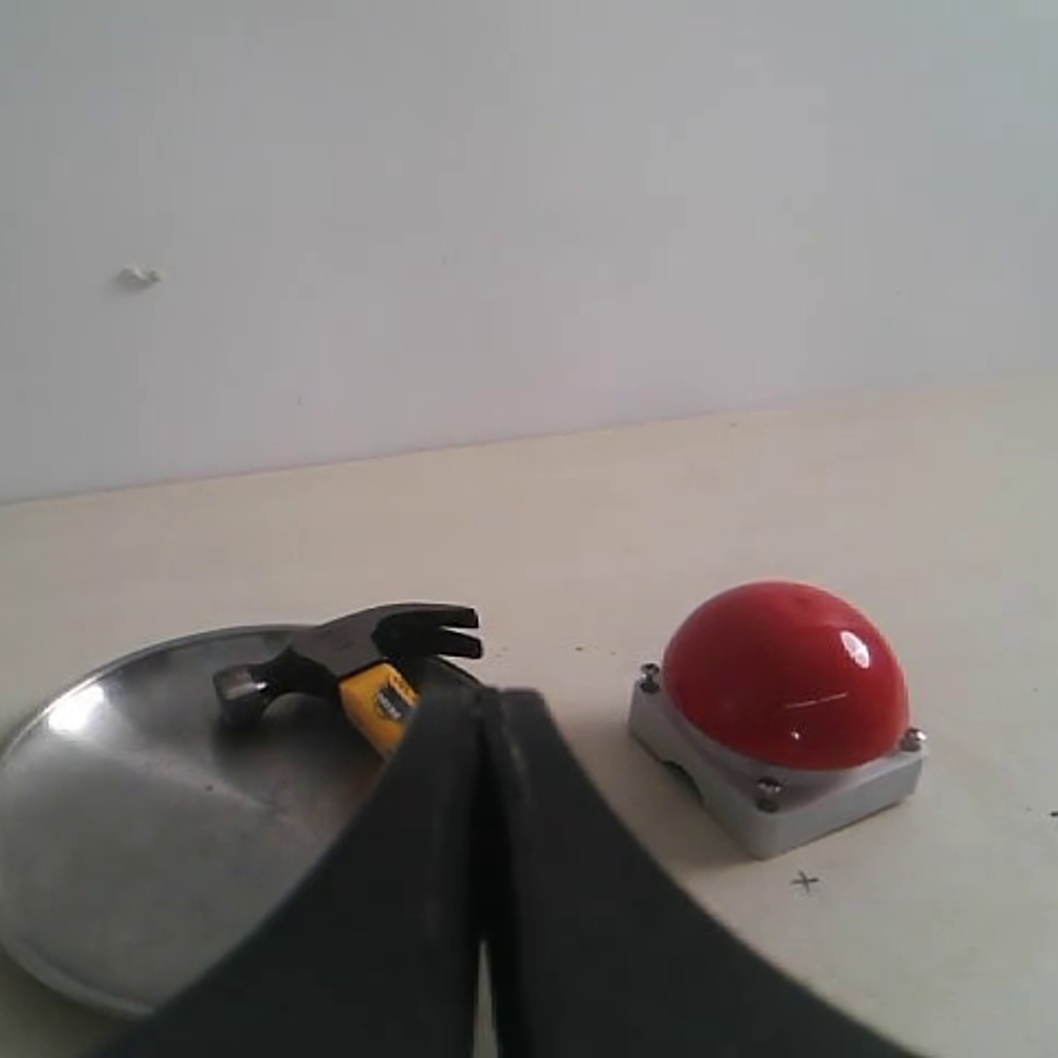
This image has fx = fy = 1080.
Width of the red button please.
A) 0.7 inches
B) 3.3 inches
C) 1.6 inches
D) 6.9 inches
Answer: B
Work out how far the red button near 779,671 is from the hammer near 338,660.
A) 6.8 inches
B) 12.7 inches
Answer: A
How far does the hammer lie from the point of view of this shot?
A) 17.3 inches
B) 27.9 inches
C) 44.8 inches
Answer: A
